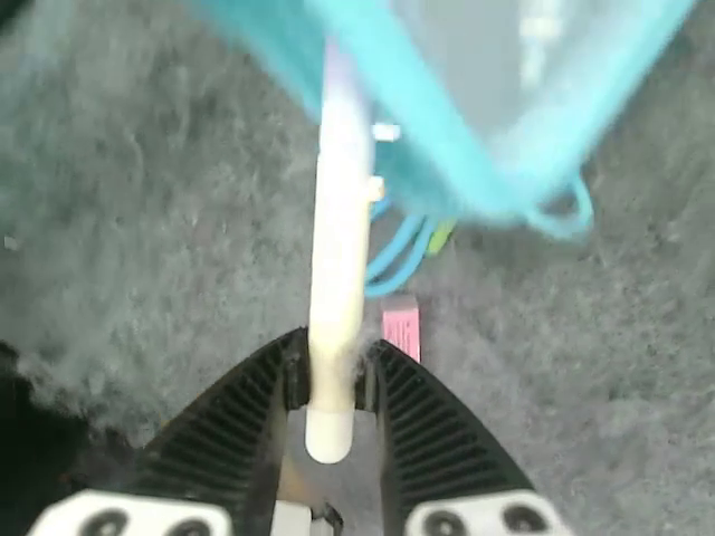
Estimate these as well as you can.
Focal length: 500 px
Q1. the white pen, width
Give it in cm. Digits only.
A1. 1.2

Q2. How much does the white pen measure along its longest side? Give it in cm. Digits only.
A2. 9.7

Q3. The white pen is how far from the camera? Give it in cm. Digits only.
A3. 11.1

